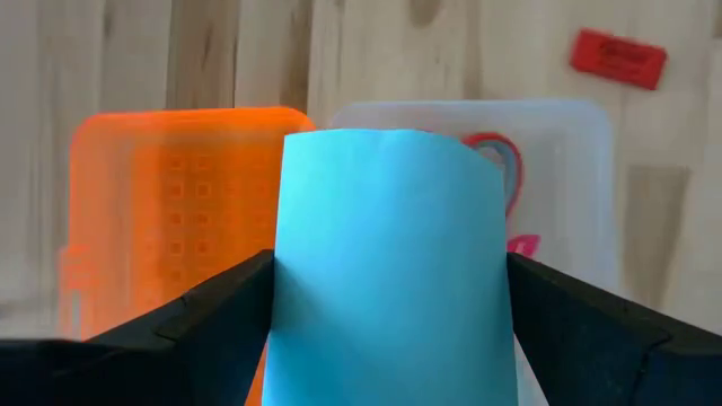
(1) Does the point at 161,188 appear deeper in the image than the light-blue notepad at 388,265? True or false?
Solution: true
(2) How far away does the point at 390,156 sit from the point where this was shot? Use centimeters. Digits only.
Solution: 8.6
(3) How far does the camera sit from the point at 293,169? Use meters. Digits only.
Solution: 0.096
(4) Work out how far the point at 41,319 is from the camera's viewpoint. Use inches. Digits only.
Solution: 9.1
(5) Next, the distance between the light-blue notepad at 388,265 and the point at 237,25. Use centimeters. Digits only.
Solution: 20.3
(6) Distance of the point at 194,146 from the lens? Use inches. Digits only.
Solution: 8.6
